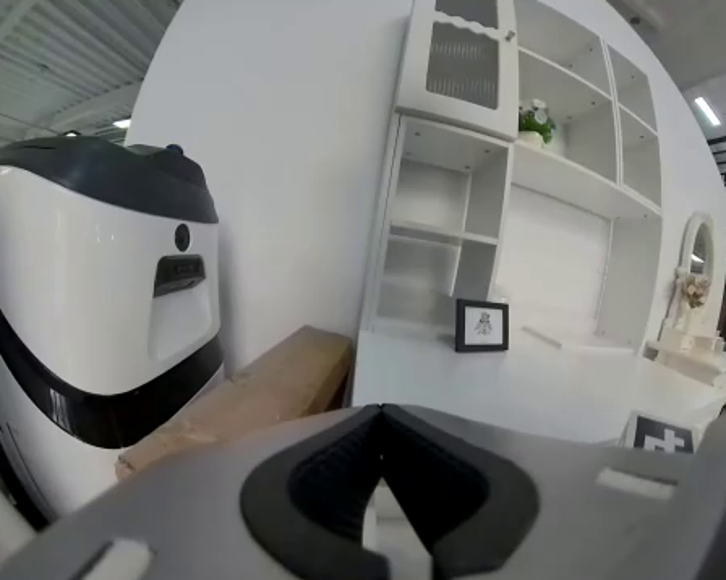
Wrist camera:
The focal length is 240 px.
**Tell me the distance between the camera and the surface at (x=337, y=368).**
56.3 cm

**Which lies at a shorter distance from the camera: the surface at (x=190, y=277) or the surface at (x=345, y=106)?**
the surface at (x=190, y=277)

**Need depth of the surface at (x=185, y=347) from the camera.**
46.1 cm

